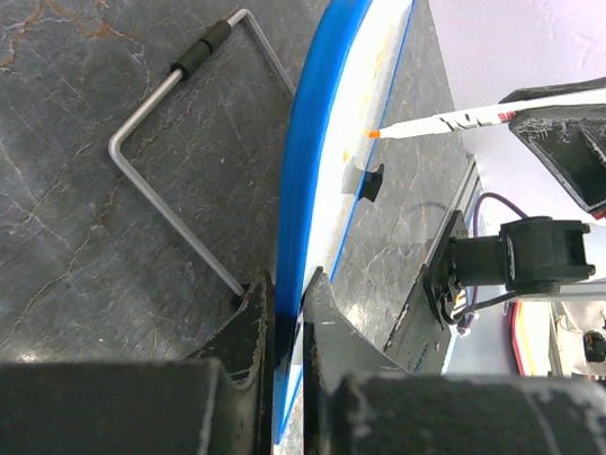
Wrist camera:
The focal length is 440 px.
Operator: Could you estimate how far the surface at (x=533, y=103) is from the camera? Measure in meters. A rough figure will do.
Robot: 0.23 m
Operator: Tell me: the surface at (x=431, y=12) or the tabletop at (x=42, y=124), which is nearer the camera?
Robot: the tabletop at (x=42, y=124)
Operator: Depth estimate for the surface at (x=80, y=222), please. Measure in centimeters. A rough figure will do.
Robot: 18 cm
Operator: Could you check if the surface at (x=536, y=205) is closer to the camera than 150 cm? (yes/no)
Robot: yes
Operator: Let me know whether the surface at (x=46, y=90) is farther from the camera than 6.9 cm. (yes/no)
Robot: yes
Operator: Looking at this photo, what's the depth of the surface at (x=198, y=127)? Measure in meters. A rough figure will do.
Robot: 0.24 m
